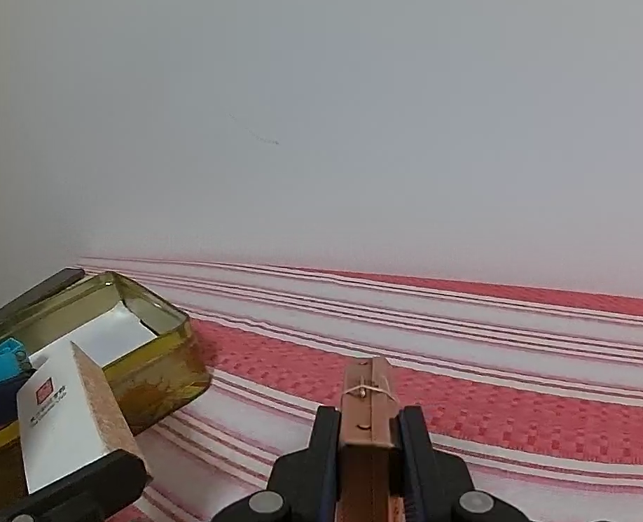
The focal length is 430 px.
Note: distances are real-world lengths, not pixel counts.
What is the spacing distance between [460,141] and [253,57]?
222mm

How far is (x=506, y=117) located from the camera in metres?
0.315

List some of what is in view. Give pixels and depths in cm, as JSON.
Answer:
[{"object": "thin copper-coloured case", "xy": [368, 421], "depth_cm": 10.7}]

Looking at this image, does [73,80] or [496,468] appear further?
[73,80]

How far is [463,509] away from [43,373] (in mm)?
174

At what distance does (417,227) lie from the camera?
1.284ft

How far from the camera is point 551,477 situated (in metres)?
0.168

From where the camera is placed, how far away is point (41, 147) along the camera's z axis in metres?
0.664

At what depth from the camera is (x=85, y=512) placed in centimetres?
9.3

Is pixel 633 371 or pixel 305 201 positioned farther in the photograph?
pixel 305 201

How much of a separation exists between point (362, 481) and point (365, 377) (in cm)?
3.9

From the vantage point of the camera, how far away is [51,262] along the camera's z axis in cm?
80.2

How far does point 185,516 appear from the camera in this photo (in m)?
0.183

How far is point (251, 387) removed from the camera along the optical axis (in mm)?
280

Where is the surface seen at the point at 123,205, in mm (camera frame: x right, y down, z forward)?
(-295, -88, 595)

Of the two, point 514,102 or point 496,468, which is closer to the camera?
point 496,468

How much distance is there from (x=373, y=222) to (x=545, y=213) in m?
0.161

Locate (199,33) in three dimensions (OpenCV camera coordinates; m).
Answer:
(-0.138, -0.254, 0.419)
